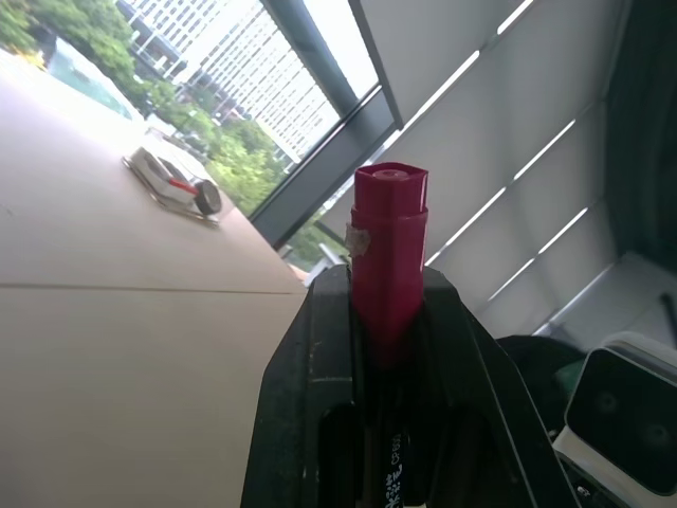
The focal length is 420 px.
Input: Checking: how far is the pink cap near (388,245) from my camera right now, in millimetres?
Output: 66mm.
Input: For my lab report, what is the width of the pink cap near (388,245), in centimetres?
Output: 1.2cm.
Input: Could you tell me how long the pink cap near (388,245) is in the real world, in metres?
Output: 0.034m.
